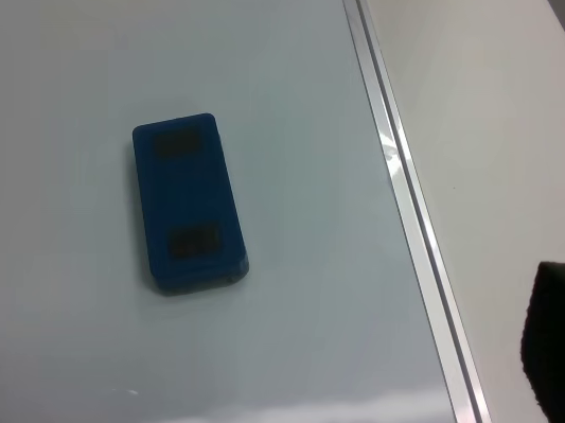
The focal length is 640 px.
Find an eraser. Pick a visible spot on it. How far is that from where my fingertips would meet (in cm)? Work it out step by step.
Where the fingertips would meet: pixel (266, 336), depth ≈ 12.0 cm
Eraser: pixel (189, 203), depth ≈ 38.5 cm
Ahead = object depth - fingertip depth = 38.5 - 12.0 = 26.5 cm
Right of the fingertips ≈ -3.6 cm
Down from the fingertips ≈ -1.2 cm
Distance = sqrt(ahead^2 + right^2 + down^2) = sqrt(26.5^2 + (-3.6)^2 + (-1.2)^2) = 26.8 cm
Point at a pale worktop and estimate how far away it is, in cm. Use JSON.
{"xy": [477, 74], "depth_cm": 46.3}
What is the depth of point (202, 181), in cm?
39.3
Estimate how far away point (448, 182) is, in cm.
41.0
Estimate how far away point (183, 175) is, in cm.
39.6
